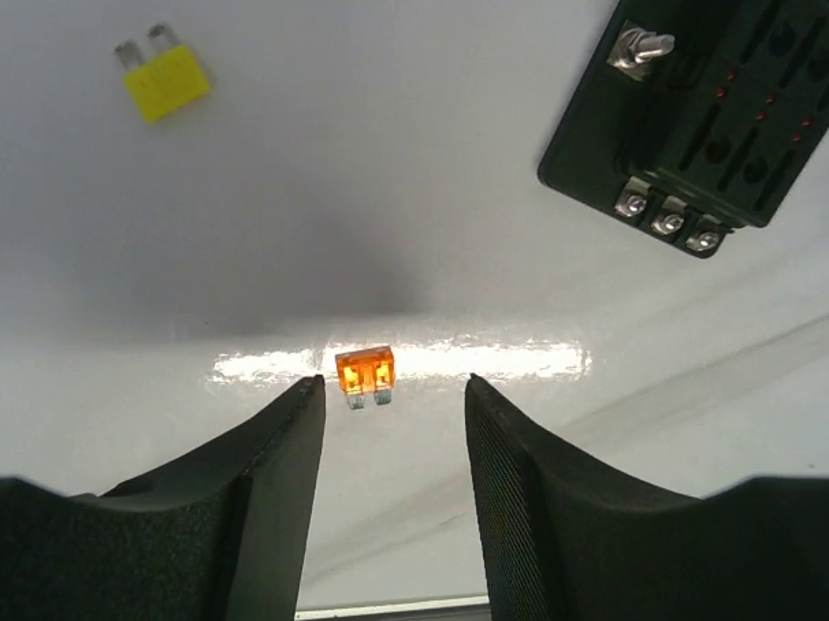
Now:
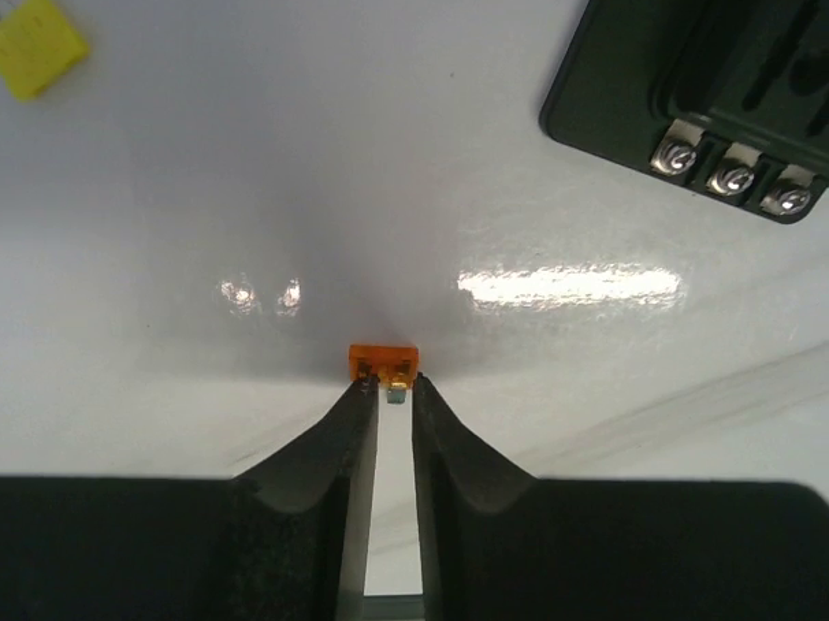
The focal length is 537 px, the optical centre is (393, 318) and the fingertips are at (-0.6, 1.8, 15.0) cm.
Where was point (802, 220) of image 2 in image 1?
[713, 256]
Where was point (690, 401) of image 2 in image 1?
[638, 402]
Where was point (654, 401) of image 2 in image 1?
[611, 402]
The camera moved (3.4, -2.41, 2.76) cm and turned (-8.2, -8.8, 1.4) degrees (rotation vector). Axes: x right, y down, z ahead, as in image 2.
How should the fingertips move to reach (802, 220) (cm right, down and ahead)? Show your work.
In image 1: (713, 256)
Lens distortion: small
With the camera's turn undone = (713, 256) rotated by (8.2, 8.8, -1.4) degrees = (847, 154)
Disparity in y = 154 − 220 = -66 px
Pixels from centre = 154 − 318 = -164 px
Depth = (focal length × move down − pixels from centre × move ahead) ÷ disparity = (537 × (-2.41) − (-164) × 2.76) ÷ (-66) = (-1294.17 − (-452.64)) ÷ (-66) = -841.53 ÷ (-66) = 12.8 cm
Right of the camera = (x − centre x) × depth ÷ focal length = (802 − 393) × 12.8 ÷ 537 = 9.7 cm
Down from the camera = (y − centre y) × depth ÷ focal length = (220 − 318) × 12.8 ÷ 537 = -2.3 cm
From the fingertips = (right, down, depth) − fingertips = (9.7, -2.3, 12.8) − (-0.6, 1.8, 15.0) = (10.3, -4.1, -2.2) cm
Between the fingers? no
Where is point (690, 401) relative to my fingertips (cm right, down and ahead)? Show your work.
In image 1: (638, 402)
Lens distortion: small
With the camera's turn undone = (638, 402) rotated by (8.2, 8.8, -1.4) degrees = (744, 321)
Disparity in y = 321 − 401 = -80 px
Pixels from centre = 321 − 318 = 3 px
Depth = (focal length × move down − pixels from centre × move ahead) ÷ disparity = (537 × (-2.41) − 3 × 2.76) ÷ (-80) = (-1294.17 − 8.28) ÷ (-80) = -1302.45 ÷ (-80) = 16.3 cm
Right of the camera = (x − centre x) × depth ÷ focal length = (690 − 393) × 16.3 ÷ 537 = 9.0 cm
Down from the camera = (y − centre y) × depth ÷ focal length = (401 − 318) × 16.3 ÷ 537 = 2.5 cm
From the fingertips = (right, down, depth) − fingertips = (9.0, 2.5, 16.3) − (-0.6, 1.8, 15.0) = (9.6, 0.7, 1.3) cm
Between the fingers? no
